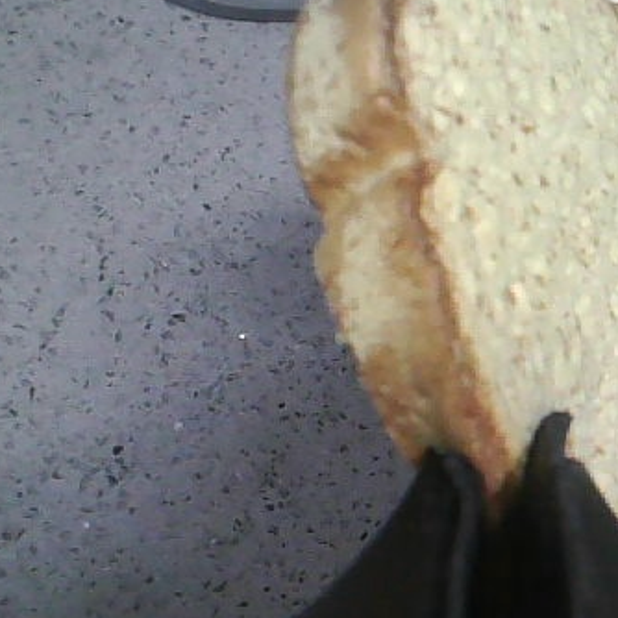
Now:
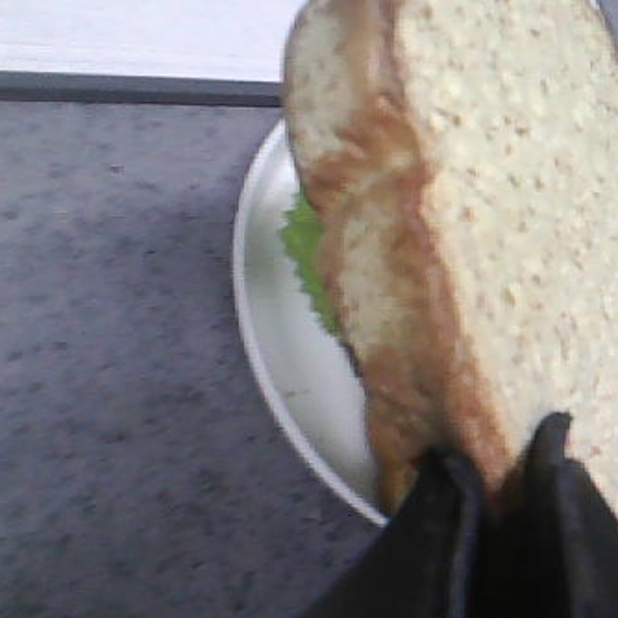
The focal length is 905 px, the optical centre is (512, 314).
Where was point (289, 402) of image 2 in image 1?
hidden
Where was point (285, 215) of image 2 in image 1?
hidden
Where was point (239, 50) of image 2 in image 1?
out of view
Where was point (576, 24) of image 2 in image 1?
moved
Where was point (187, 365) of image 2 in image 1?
hidden
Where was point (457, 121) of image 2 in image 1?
moved
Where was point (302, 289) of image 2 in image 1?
hidden
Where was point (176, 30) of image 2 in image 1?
out of view
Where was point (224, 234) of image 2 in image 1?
hidden
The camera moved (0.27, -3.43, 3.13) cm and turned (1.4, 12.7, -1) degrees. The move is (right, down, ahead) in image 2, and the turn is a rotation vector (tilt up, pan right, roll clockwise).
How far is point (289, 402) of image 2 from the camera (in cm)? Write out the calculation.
In image 1: hidden, so can't triangulate
Depth ≈ 27.3 cm
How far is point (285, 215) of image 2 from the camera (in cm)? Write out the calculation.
In image 1: hidden, so can't triangulate
Depth ≈ 28.8 cm
